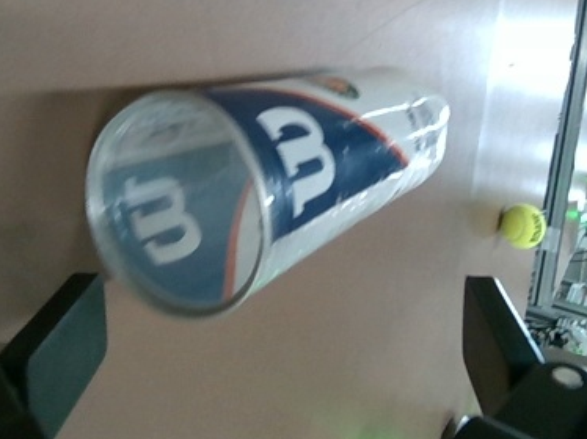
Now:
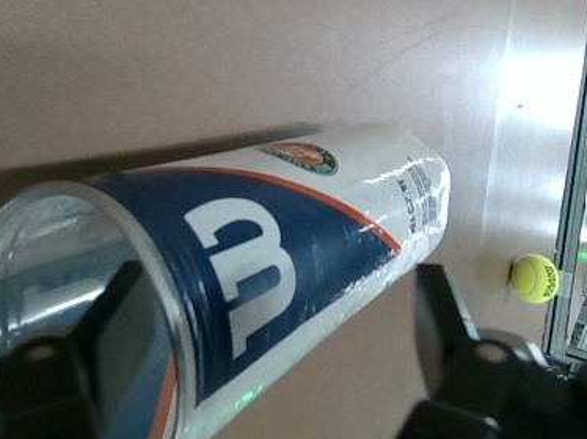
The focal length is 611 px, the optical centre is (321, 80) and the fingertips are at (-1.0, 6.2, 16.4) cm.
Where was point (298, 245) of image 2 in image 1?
[335, 145]
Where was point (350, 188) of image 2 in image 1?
[370, 112]
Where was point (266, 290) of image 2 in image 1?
[314, 173]
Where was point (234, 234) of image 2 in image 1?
[292, 131]
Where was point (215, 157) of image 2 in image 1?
[266, 82]
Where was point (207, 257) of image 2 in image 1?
[275, 146]
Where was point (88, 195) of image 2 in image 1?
[190, 98]
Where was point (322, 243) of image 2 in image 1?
[352, 147]
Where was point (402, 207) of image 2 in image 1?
[409, 134]
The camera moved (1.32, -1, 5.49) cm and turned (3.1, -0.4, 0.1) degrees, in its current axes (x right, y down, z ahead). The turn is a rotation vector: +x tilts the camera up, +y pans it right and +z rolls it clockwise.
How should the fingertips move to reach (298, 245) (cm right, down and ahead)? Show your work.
In image 1: (335, 145)
Lens distortion: small
Without the rotation = (335, 145) rotated by (-3.1, 0.4, -0.1) degrees = (340, 179)
Disparity in y = 179 - 245 = -66 px
Pixels from centre = 179 - 80 = 99 px
Depth = (focal length × move down - pixels from centre × move ahead) / disparity = (611 × (-1) - 99 × 5.49) / (-66) = (-611 - 543.51) / (-66) = -1154.51 / (-66) = 17.5 cm
Right of the camera = (x - centre x) × depth / focal length = (298 - 321) × 17.5 / 611 = -0.7 cm
Down from the camera = (y - centre y) × depth / focal length = (245 - 80) × 17.5 / 611 = 4.7 cm
Offset = (right, down, depth) - fingertips = (-0.7, 4.7, 17.5) - (-1.0, 6.2, 16.4) = (0.3, -1.5, 1.1) cm
If I closed now, would that point be between the fingertips? maybe
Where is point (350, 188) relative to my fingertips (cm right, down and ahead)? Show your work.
In image 1: (370, 112)
Lens distortion: small
Without the rotation = (370, 112) rotated by (-3.1, 0.4, -0.1) degrees = (375, 145)
Disparity in y = 145 - 188 = -43 px
Pixels from centre = 145 - 80 = 65 px
Depth = (focal length × move down - pixels from centre × move ahead) / disparity = (611 × (-1) - 65 × 5.49) / (-43) = (-611 - 356.85) / (-43) = -967.85 / (-43) = 22.5 cm
Right of the camera = (x - centre x) × depth / focal length = (350 - 321) × 22.5 / 611 = 1.1 cm
Down from the camera = (y - centre y) × depth / focal length = (188 - 80) × 22.5 / 611 = 4.0 cm
Offset = (right, down, depth) - fingertips = (1.1, 4.0, 22.5) - (-1.0, 6.2, 16.4) = (2.1, -2.2, 6.1) cm
If I closed now, would that point be between the fingertips? no
